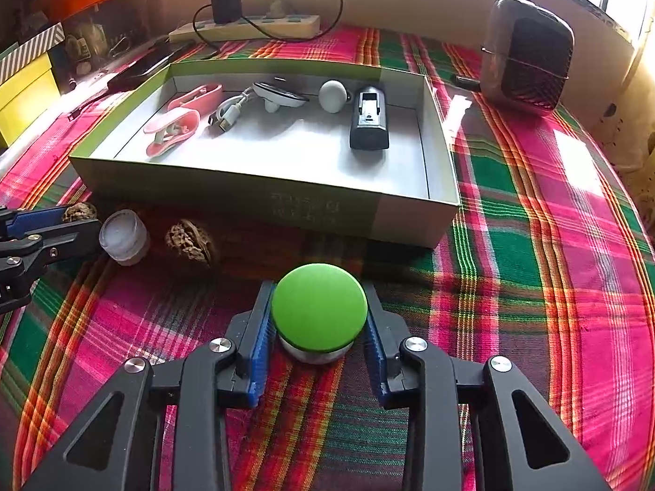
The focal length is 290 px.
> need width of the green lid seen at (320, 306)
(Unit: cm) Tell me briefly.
Close to 3.2cm.
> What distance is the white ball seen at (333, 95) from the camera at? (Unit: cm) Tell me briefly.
Around 20.7cm.
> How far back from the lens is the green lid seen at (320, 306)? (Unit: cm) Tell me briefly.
About 9.4cm.
